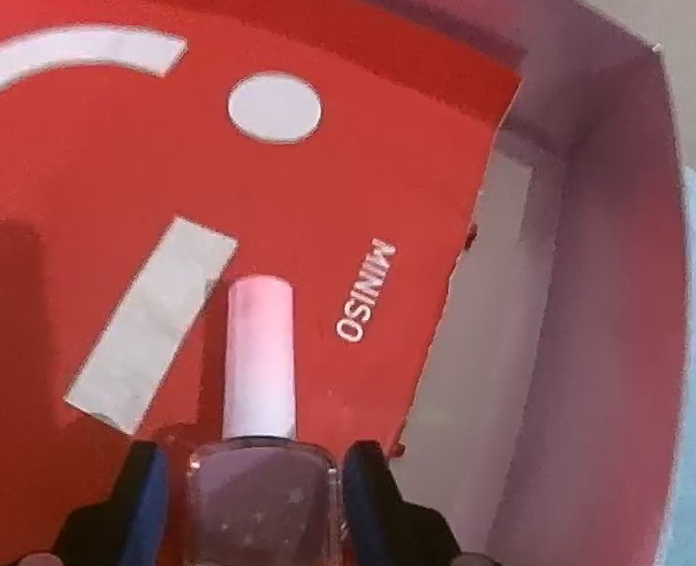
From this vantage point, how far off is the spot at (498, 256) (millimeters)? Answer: 199 millimeters
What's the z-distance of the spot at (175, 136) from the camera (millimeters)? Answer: 186 millimeters
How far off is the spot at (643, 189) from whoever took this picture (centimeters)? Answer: 15.9 centimeters
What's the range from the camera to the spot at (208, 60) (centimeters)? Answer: 20.4 centimeters
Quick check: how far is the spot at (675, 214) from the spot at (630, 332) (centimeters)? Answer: 3.3 centimeters
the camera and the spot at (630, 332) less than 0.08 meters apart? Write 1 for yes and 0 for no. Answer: 0
